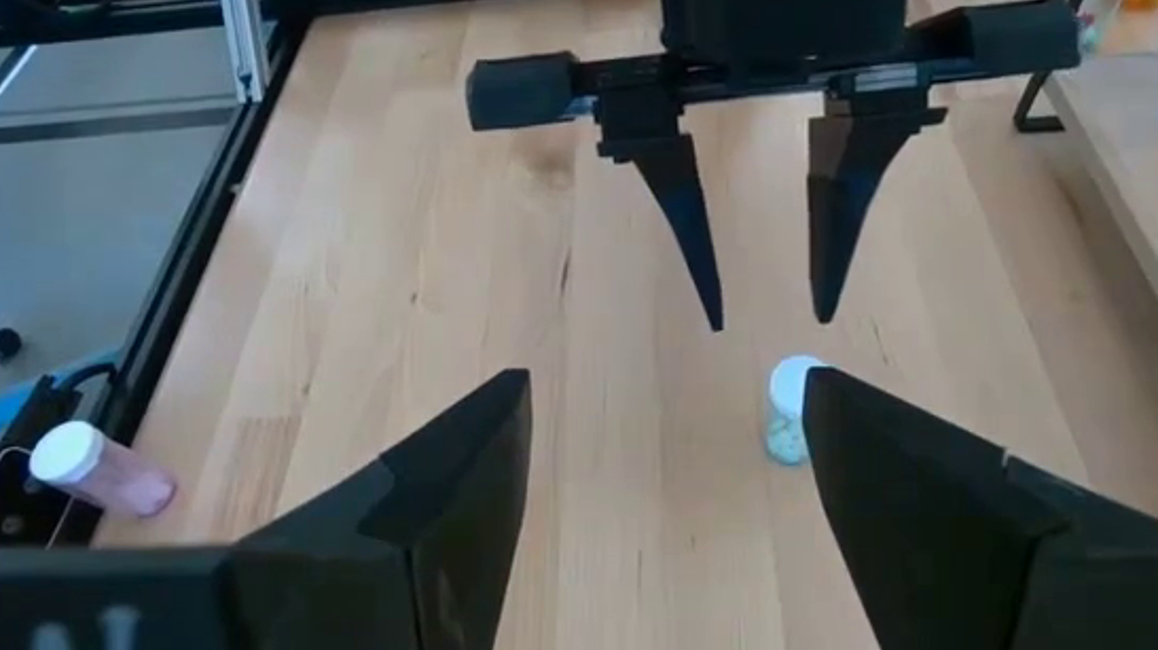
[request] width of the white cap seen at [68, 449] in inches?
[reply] 1.1 in
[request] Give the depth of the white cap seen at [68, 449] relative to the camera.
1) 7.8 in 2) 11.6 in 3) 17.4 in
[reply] 2
